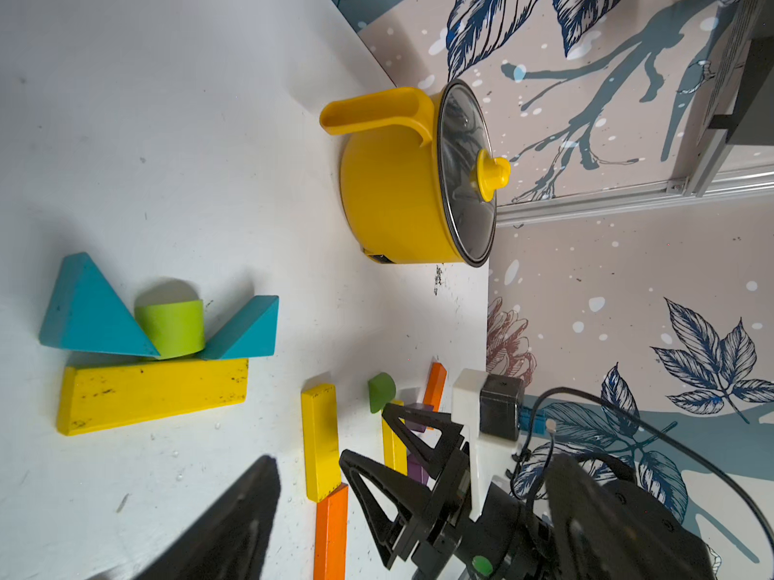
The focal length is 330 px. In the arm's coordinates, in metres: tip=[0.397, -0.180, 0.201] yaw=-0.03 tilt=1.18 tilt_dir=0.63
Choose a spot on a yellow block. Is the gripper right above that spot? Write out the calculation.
Yellow block: at (109, 397)
Going straight down, the gripper lands at: (133, 407)
Gap right in the image ≈ -0.010 m
Gap up in the image ≈ 0.006 m
Image right, in the arm's axes = (cos(yaw), sin(yaw)) = (cos(-0.03), sin(-0.03)) = (1.000, -0.030)
Image up, in the arm's axes = (-sin(yaw), cos(yaw)) = (0.030, 1.000)
Move = gap right * image right + gap up * image up = -0.010 * (1.000, -0.030) + 0.006 * (0.030, 1.000) = (-0.010, 0.006) m
New position = tip + move = (0.397, -0.180) + (-0.010, 0.006) = (0.387, -0.174) m
Distance to move = sqrt((-0.010)^2 + 0.006^2) = 0.012 m
Lined up (within 0.02 m)? 0.012 < 0.02, so yes
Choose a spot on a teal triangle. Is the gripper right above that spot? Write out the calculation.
Teal triangle: at (90, 323)
Going straight down, the gripper lands at: (133, 407)
Gap right in the image ≈ -0.025 m
Gap up in the image ≈ 0.040 m
Image right, in the arm's axes = (cos(yaw), sin(yaw)) = (cos(-0.03), sin(-0.03)) = (1.000, -0.030)
Image up, in the arm's axes = (-sin(yaw), cos(yaw)) = (0.030, 1.000)
Move = gap right * image right + gap up * image up = -0.025 * (1.000, -0.030) + 0.040 * (0.030, 1.000) = (-0.024, 0.041) m
New position = tip + move = (0.397, -0.180) + (-0.024, 0.041) = (0.373, -0.139) m
Distance to move = sqrt((-0.024)^2 + 0.041^2) = 0.048 m
Lined up (within 0.02 m)? 0.048 >= 0.02, so no
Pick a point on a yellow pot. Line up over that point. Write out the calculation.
Yellow pot: at (422, 176)
Going straight down, the gripper lands at: (133, 407)
Gap right in the image ≈ 0.149 m
Gap up in the image ≈ 0.161 m
Image right, in the arm's axes = (cos(yaw), sin(yaw)) = (cos(-0.03), sin(-0.03)) = (1.000, -0.030)
Image up, in the arm's axes = (-sin(yaw), cos(yaw)) = (0.030, 1.000)
Move = gap right * image right + gap up * image up = 0.149 * (1.000, -0.030) + 0.161 * (0.030, 1.000) = (0.154, 0.157) m
New position = tip + move = (0.397, -0.180) + (0.154, 0.157) = (0.551, -0.023) m
Distance to move = sqrt(0.154^2 + 0.157^2) = 0.220 m
Already lined up (within 0.02 m)? 0.220 >= 0.02, so no
